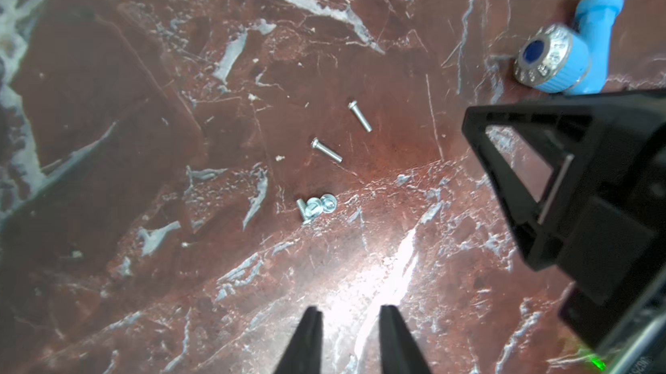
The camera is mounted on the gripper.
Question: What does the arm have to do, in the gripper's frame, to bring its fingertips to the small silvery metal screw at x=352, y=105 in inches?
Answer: 0.1 to the right, 1.5 up, 4.8 forward

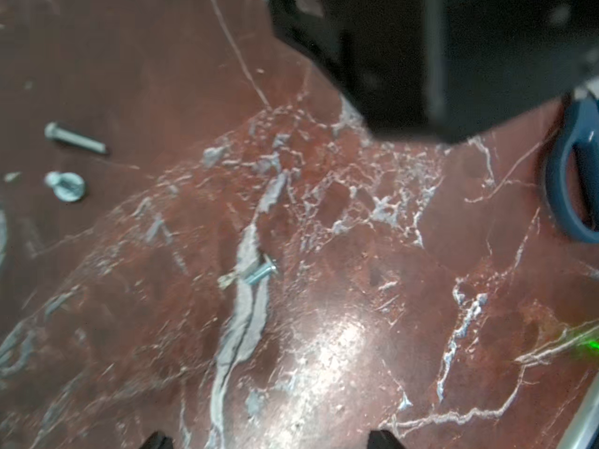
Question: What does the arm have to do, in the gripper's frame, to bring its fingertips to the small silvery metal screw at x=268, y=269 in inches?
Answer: 0.0 to the left, 0.7 up, 2.8 forward

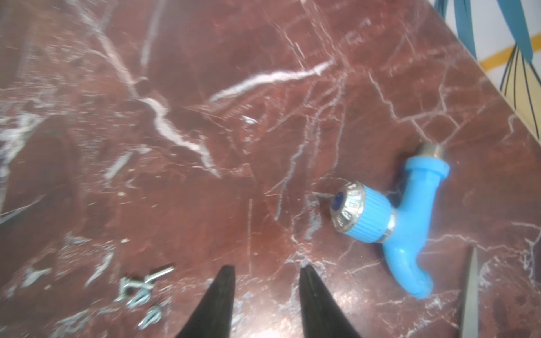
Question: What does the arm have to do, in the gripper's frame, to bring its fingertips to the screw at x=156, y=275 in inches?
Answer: 3.7 to the left, 2.4 down, 1.7 forward

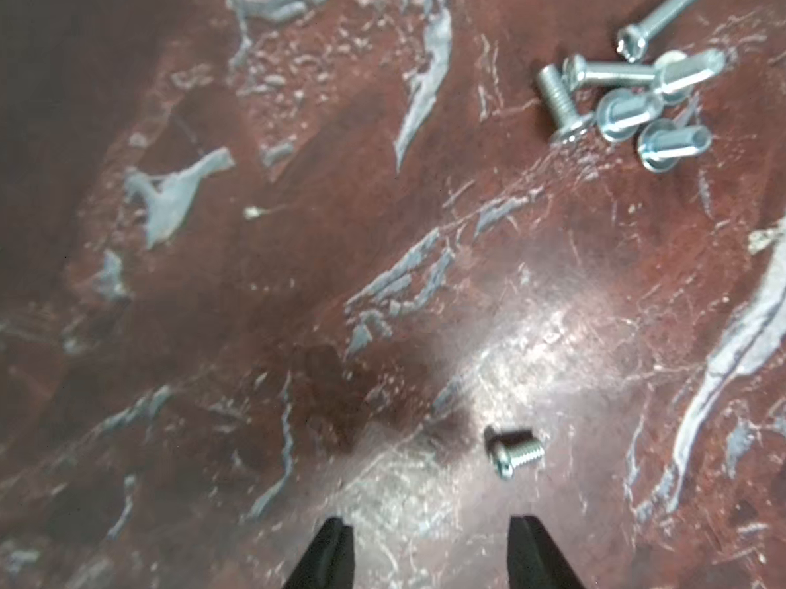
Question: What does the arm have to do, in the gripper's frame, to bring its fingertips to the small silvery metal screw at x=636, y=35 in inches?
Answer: 1.9 to the right, 3.5 up, 2.0 forward

